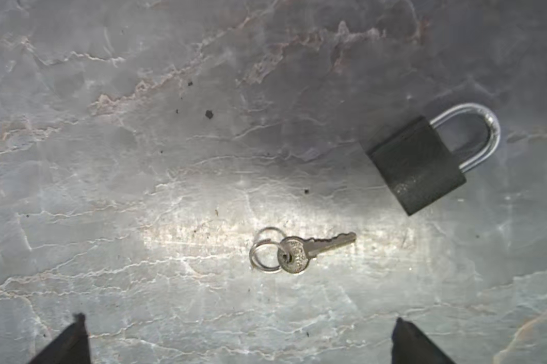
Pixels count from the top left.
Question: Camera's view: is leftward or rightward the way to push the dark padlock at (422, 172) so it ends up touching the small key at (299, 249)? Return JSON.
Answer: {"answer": "leftward"}

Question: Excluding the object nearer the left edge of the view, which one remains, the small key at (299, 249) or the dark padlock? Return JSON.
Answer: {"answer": "the dark padlock"}

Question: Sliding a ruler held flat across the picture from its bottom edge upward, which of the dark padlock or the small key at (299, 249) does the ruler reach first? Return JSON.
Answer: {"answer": "the small key"}

